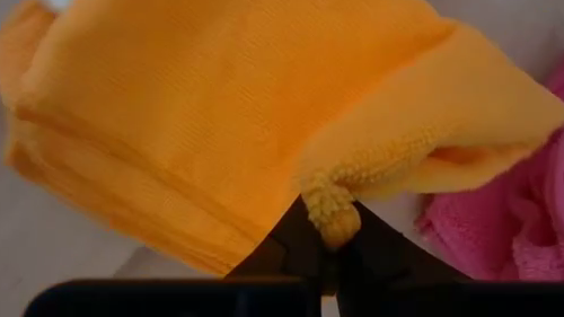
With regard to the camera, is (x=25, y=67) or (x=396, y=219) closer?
(x=25, y=67)

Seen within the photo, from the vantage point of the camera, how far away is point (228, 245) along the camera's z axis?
0.461ft

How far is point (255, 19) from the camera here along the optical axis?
13.2 cm

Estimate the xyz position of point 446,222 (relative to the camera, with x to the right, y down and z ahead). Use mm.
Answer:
(84, 33, 184)

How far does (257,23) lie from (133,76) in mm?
48

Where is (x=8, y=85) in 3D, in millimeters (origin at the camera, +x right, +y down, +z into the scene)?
(-89, -24, 120)

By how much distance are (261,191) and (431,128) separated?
66mm

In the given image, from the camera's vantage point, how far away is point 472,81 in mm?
110

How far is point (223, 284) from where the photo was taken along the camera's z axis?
0.035m

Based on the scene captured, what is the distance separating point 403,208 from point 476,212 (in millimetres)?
38

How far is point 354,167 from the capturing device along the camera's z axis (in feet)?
0.299

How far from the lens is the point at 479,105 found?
0.106 meters

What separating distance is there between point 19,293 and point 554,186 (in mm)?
222

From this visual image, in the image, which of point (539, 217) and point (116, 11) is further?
point (539, 217)

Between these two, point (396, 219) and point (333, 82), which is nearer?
point (333, 82)

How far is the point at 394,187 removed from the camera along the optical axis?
0.102m

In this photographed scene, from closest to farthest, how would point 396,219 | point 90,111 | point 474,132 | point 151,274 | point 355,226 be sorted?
point 355,226
point 474,132
point 90,111
point 151,274
point 396,219

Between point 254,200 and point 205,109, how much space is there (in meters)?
0.038

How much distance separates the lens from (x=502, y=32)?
0.616ft

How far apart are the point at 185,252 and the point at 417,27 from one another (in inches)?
4.80

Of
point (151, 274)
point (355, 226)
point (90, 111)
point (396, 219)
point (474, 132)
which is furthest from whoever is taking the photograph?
point (396, 219)

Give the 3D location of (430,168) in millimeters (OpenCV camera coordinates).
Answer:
(46, 3, 111)

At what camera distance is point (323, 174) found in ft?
0.296
